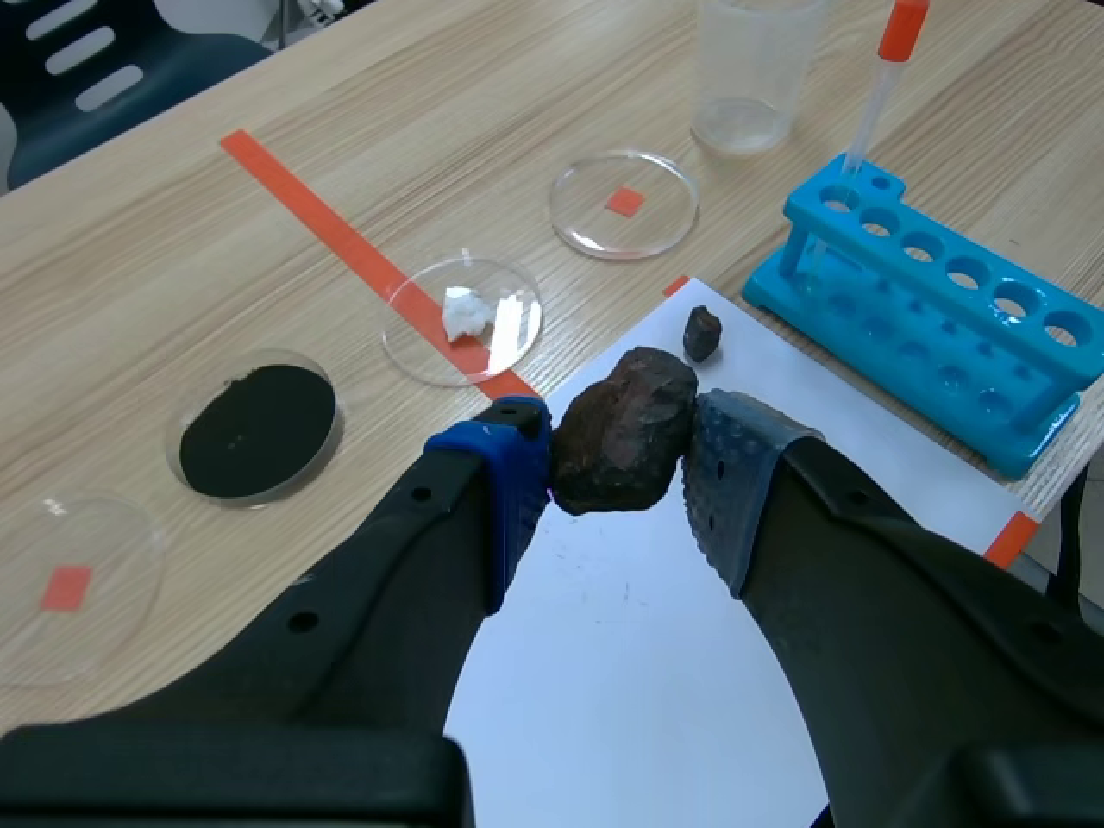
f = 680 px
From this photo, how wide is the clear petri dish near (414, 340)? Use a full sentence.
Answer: Measured across, the clear petri dish near (414, 340) comes to 9.1 cm.
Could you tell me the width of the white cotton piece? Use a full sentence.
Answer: The real-world width of the white cotton piece is close to 2.7 cm.
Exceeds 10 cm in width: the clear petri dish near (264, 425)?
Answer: nope
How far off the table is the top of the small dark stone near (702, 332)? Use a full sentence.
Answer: Measured up from the table, the highest point of the small dark stone near (702, 332) is at 2.2 cm.
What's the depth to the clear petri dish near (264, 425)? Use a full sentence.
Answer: The distance between the camera and the clear petri dish near (264, 425) comes out to 35.0 cm.
